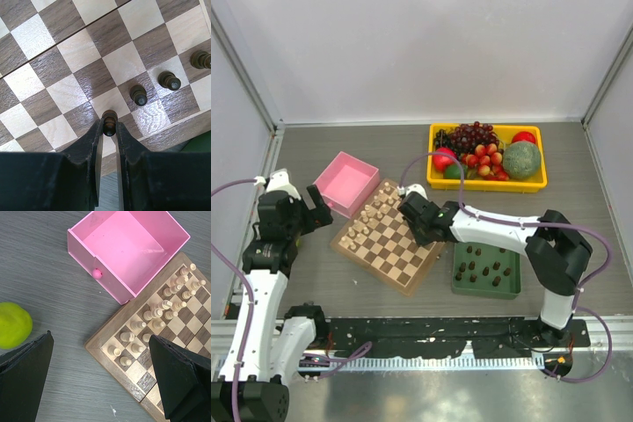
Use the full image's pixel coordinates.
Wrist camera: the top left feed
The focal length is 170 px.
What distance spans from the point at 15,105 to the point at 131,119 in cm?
11.6

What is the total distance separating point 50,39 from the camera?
0.499ft

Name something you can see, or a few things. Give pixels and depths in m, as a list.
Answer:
- board (37,39): 0.153 m

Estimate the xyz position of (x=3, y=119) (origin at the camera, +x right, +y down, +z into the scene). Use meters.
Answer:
(-0.104, 0.014, 0.178)

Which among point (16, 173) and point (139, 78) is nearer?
point (16, 173)

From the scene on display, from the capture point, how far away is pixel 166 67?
152 mm

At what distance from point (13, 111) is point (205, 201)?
0.183m

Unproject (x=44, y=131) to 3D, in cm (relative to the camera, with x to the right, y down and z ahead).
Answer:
(-6.3, 2.7, 18.0)

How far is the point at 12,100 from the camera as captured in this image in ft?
0.563

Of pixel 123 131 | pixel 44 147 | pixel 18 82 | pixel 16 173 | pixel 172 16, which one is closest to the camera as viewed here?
pixel 16 173

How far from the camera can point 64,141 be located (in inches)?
7.18

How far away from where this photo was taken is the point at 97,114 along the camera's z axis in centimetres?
17.1

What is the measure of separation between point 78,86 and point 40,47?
1.86 inches

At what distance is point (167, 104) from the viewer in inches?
6.43

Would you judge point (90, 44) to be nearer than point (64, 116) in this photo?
Yes

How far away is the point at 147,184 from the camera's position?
0.038 metres

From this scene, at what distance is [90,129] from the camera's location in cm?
12.0

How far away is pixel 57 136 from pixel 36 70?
6.9cm
